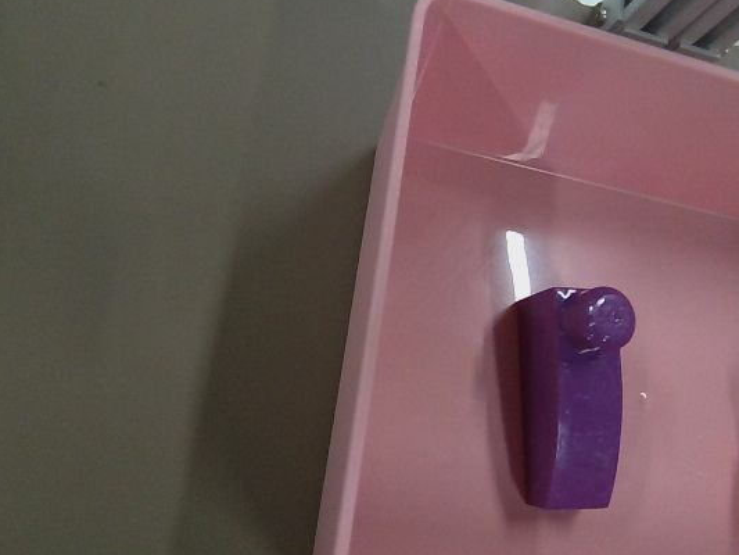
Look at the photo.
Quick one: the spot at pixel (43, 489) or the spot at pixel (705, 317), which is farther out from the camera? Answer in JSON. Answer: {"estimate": "spot at pixel (705, 317)"}
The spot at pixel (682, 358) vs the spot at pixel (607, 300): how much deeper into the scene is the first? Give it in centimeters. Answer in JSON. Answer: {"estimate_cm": 6.4}
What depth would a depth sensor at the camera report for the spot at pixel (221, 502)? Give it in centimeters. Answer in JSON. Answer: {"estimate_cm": 27.2}
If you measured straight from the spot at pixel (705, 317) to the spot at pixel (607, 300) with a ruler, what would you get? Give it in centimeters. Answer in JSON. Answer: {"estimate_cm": 10.8}
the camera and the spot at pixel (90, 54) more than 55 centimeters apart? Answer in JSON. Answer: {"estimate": false}
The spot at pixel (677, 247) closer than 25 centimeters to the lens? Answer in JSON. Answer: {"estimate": false}
